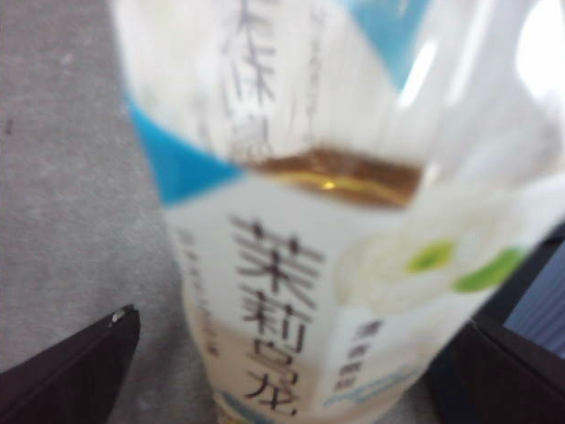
Q: Which is more close to camera, the point at 421,213 or the point at 20,119?
A: The point at 421,213.
Q: Which one is closer up, the point at 368,306 or the point at 28,227?
A: The point at 368,306.
Q: What distance separates the point at 232,178 from the camera, in mm? Roughly is fine.
A: 104 mm.
Q: If I drew a straight line from the point at 28,227 to the point at 20,119, how long would it be, in mm? Roughly is fine.
A: 95 mm.
Q: From this vantage point, how far off is the point at 237,368, in mm? Roughly is fine.
A: 97 mm.
Q: Tell me if the point at 450,330 is nearer to the camera than 53 mm.
A: No.
